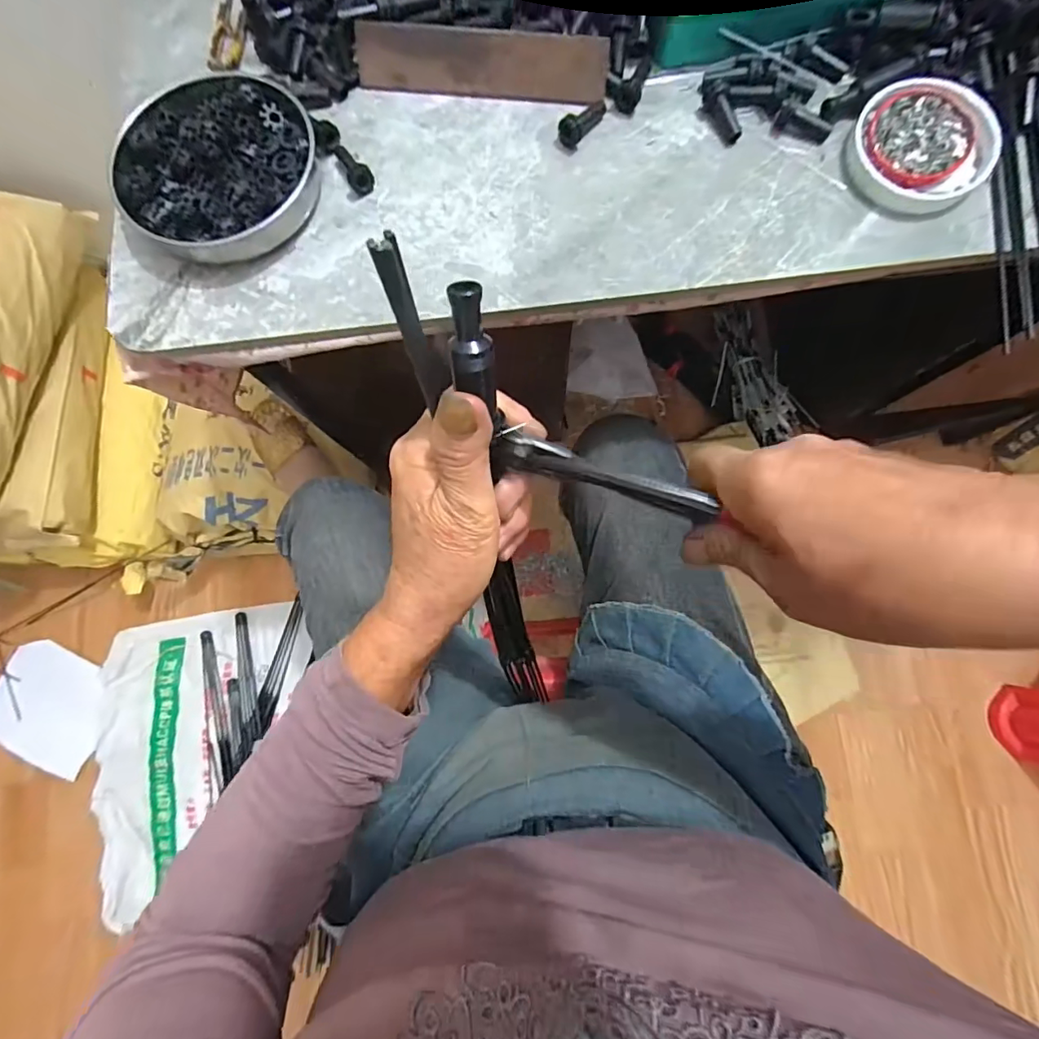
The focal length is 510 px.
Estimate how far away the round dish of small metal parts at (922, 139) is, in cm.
34.1
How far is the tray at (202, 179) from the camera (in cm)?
35.7
